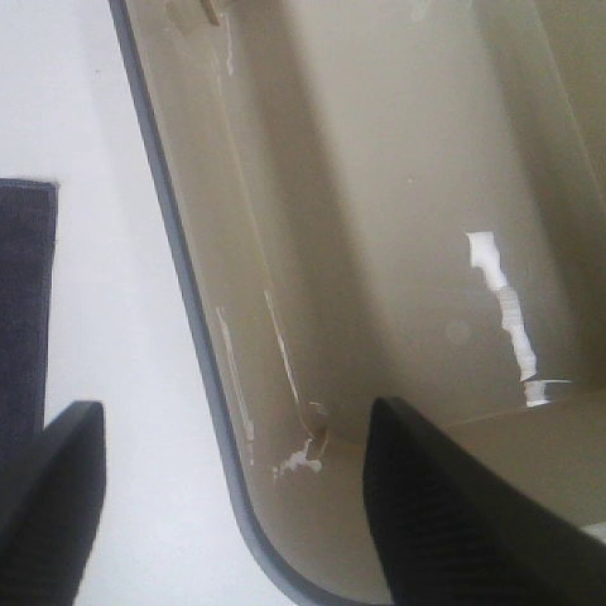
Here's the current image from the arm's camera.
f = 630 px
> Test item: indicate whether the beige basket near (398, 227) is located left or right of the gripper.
right
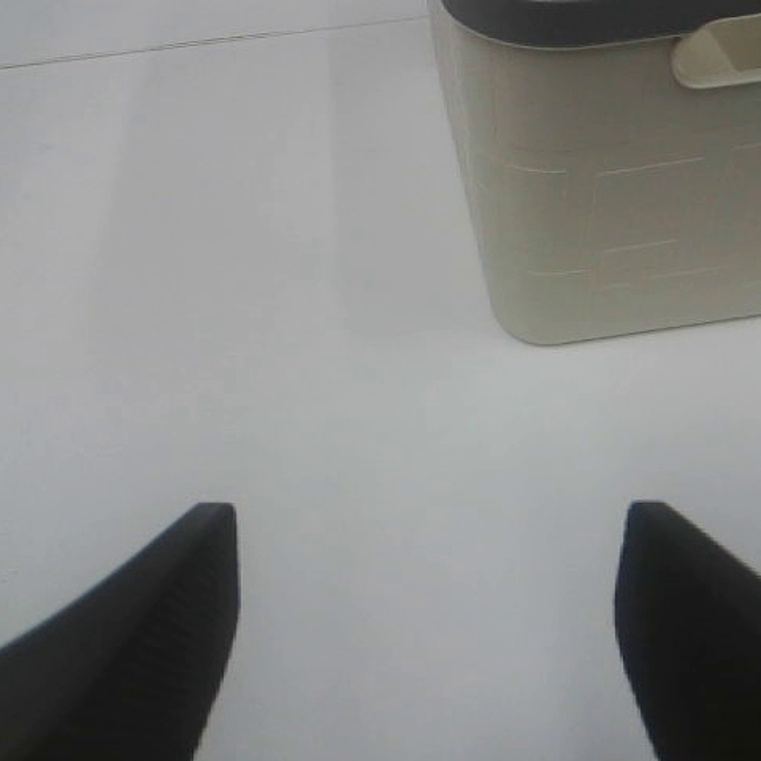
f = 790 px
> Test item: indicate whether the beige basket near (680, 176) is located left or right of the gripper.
right
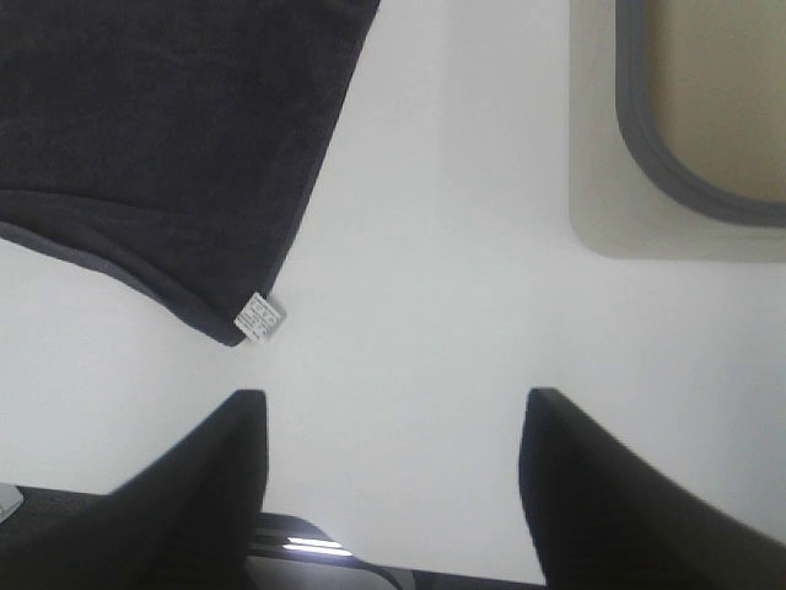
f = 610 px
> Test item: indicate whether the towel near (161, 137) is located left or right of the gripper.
left
